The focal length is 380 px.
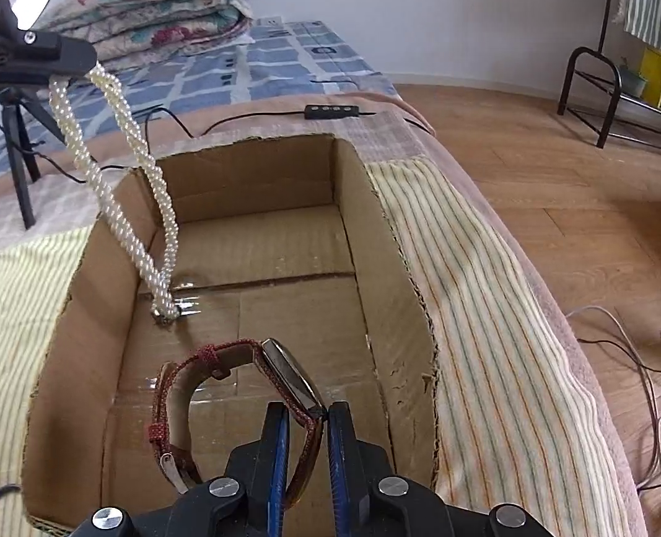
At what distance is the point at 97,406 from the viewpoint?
16.6cm

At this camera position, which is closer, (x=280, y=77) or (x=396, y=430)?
(x=396, y=430)

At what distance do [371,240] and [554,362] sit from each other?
0.14m

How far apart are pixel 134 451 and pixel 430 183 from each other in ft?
0.98

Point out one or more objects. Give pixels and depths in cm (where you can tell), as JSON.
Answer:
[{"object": "necklace", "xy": [122, 227]}, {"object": "open cardboard box", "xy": [390, 249], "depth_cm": 18.7}, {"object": "red-brown strap", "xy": [177, 395], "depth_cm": 10.9}]

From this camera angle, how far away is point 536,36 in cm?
136.2

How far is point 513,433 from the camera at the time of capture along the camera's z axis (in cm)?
17.2

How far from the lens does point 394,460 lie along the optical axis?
0.16 meters

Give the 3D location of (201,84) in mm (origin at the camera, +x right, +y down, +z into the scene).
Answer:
(-249, -375, 671)

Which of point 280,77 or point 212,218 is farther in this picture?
point 280,77

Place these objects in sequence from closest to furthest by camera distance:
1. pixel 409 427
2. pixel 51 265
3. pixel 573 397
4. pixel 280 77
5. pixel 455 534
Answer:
pixel 455 534
pixel 409 427
pixel 573 397
pixel 51 265
pixel 280 77

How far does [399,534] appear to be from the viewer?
0.06 m

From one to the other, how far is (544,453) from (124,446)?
22.4 cm

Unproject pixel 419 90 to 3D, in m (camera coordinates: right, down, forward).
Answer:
(0.380, -0.759, 1.465)

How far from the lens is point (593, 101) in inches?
60.16

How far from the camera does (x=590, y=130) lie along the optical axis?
1336 mm

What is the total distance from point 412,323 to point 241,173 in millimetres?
182

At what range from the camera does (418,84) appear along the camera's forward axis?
1.53m
